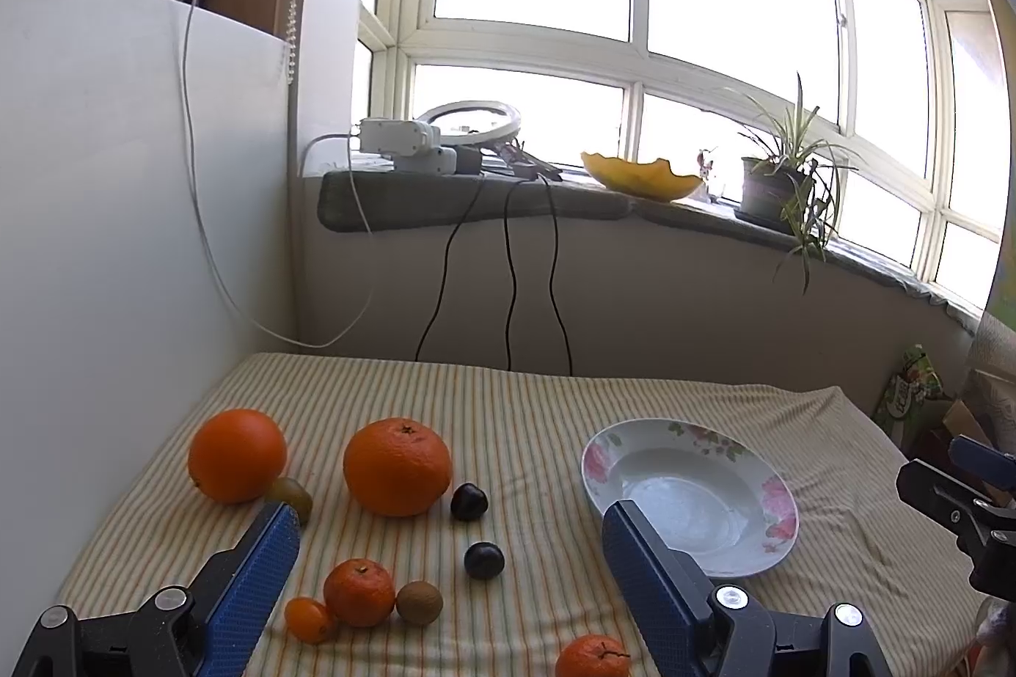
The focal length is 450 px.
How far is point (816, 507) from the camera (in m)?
0.298
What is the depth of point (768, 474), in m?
0.298
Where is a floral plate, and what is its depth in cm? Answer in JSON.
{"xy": [717, 504], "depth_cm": 30.8}
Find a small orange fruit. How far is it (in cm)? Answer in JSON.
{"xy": [359, 590], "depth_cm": 21.1}
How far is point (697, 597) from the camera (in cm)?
6.9
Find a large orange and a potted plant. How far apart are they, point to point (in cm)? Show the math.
Large orange: pixel (395, 460), depth ≈ 28.3 cm
Potted plant: pixel (791, 185), depth ≈ 46.7 cm
Offset in the image plane ≈ 62.6 cm
Depth offset = 46.7 - 28.3 = 18.4 cm
Total distance = sqrt(offset in the image plane^2 + depth offset^2) = sqrt(62.6^2 + 18.4^2) = 65.2 cm
